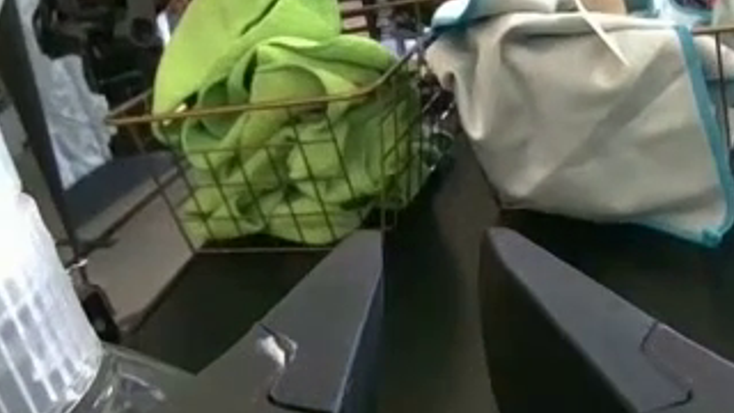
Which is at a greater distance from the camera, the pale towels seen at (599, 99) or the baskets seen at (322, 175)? The baskets
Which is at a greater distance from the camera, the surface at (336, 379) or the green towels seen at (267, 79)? The green towels seen at (267, 79)
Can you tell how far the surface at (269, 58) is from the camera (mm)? 497 millimeters
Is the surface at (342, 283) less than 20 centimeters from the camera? Yes
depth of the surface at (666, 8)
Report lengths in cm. 44.0 centimeters
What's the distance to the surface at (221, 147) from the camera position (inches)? 21.1 inches
